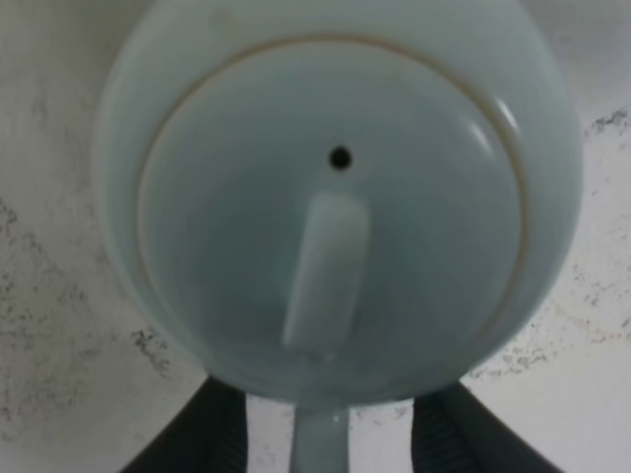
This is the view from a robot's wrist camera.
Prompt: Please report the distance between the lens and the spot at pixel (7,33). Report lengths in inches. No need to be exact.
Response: 5 inches or so.

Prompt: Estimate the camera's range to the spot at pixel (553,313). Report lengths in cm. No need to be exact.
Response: Roughly 16 centimeters from the viewpoint.

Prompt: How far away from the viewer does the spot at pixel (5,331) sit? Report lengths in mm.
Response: The spot at pixel (5,331) sits about 171 millimeters away.

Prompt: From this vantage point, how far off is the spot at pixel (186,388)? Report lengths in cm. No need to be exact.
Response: The spot at pixel (186,388) sits about 18 centimeters away.

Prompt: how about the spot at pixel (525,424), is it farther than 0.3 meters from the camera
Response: Nope

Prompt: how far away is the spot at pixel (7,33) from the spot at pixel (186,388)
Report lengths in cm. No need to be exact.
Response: That's roughly 10 centimeters.

